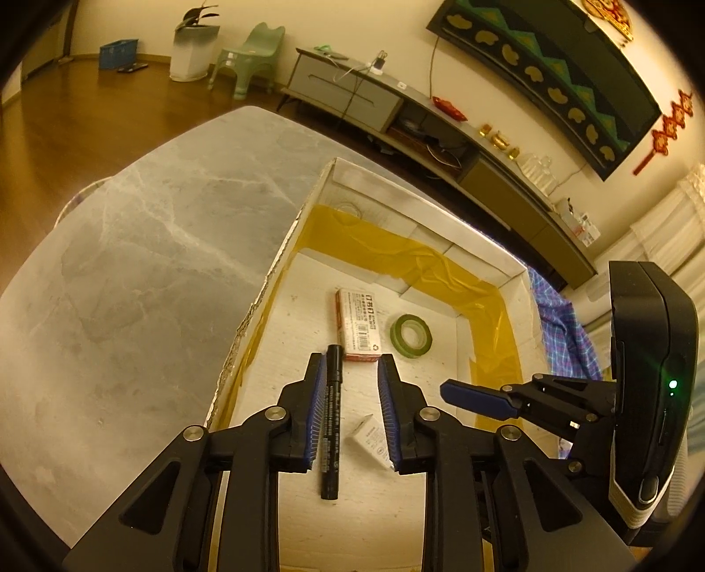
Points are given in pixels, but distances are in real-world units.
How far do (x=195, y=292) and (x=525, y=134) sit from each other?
183.0 centimetres

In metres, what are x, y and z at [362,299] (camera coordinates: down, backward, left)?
(0.008, -0.268, -0.014)

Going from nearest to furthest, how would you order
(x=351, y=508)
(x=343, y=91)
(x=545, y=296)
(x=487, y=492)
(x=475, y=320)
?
(x=487, y=492) < (x=351, y=508) < (x=475, y=320) < (x=545, y=296) < (x=343, y=91)

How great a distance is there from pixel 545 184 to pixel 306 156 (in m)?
1.557

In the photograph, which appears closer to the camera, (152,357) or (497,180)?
(152,357)

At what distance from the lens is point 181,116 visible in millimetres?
1047

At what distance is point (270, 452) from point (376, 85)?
145.5cm

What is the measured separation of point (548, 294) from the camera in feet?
1.423

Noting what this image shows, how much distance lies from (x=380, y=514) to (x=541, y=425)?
15.3cm

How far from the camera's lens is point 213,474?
63 mm

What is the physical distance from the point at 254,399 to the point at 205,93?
1940 mm

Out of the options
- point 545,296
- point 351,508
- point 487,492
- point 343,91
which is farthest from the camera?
point 343,91

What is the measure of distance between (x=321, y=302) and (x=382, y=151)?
149.9 cm

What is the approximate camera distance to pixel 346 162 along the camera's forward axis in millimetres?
193

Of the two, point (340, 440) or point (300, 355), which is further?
point (300, 355)

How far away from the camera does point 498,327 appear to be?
0.255 meters

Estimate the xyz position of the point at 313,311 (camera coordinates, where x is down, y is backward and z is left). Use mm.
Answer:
(19, -255, 33)

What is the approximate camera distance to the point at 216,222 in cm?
26.4

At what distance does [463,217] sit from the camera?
1.461 metres

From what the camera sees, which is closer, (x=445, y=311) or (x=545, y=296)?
(x=445, y=311)

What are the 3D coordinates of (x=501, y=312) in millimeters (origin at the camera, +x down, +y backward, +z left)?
(21, -257, -162)

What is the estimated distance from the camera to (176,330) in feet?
0.638

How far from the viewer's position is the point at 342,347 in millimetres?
236
